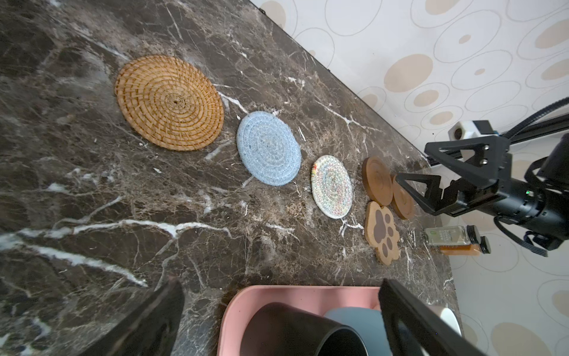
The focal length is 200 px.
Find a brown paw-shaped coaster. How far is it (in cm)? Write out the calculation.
Location: (382, 235)
Opposite edges: (370, 202), (391, 261)
Size in pixels = √((391 - 370)² + (261 - 202)²) = 63 px
True size ≈ 12.3 cm
Distance from the camera = focal length × true size / size in pixels = 200 × 12.3 / 63 = 39.0 cm
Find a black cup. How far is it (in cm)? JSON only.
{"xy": [285, 330], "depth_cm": 17.7}
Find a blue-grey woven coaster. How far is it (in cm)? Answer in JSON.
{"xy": [267, 146], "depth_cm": 28.4}
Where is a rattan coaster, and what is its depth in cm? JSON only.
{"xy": [169, 99], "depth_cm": 21.7}
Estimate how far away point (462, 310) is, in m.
0.616
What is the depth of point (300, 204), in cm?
30.3
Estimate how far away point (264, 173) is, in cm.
26.9
